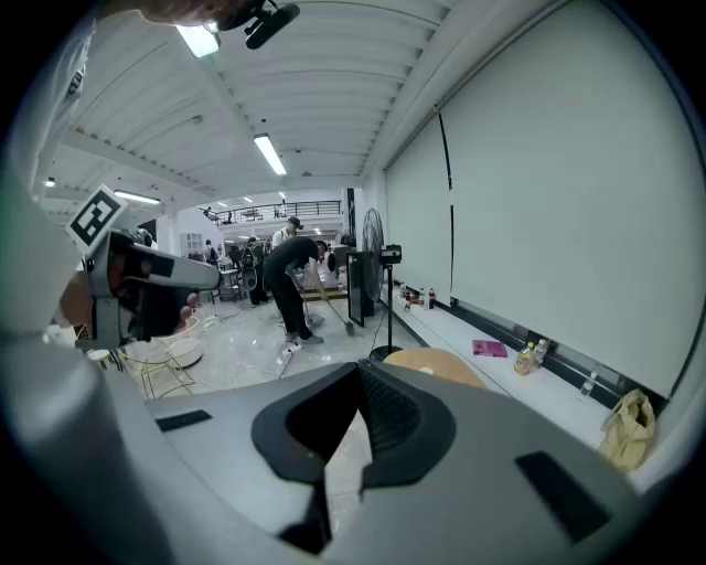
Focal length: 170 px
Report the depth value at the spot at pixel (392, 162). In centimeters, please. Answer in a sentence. In this image, the depth of the spot at pixel (392, 162) is roughly 243.1 centimeters.
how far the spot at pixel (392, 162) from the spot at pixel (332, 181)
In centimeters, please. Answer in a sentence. The direct distance between the spot at pixel (392, 162) and the spot at pixel (332, 181) works out to 164.1 centimeters.
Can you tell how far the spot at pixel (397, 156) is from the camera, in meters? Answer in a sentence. The camera sees the spot at pixel (397, 156) at a depth of 2.204 meters.
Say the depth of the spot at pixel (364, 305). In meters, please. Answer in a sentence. In this image, the depth of the spot at pixel (364, 305) is roughly 2.553 meters.
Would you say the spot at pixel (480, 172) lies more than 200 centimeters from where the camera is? no
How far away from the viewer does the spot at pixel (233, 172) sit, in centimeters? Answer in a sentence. The spot at pixel (233, 172) appears at a camera distance of 257.8 centimeters.
